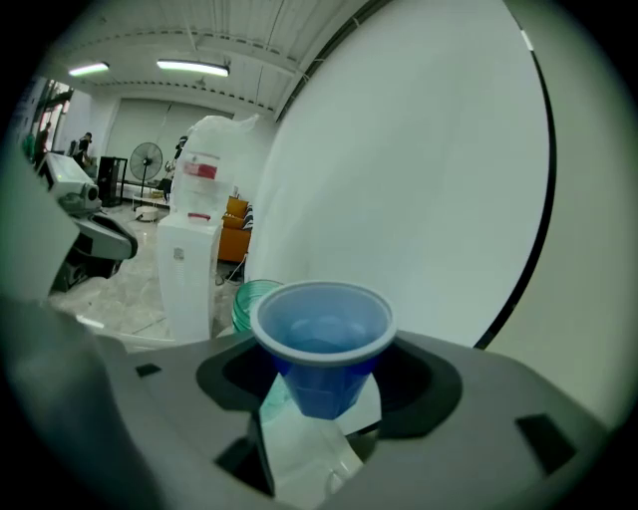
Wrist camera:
- Which is further off, the surface at (242, 212) or the blue plastic cup at (322, 335)?
= surface at (242, 212)
- How far away from the viewer does the surface at (377, 227) sit (centimetres)? Leave out the unit.
= 18.2
- Between the surface at (253, 192) and the surface at (195, 244), which is further from where the shot was taken?
= surface at (253, 192)
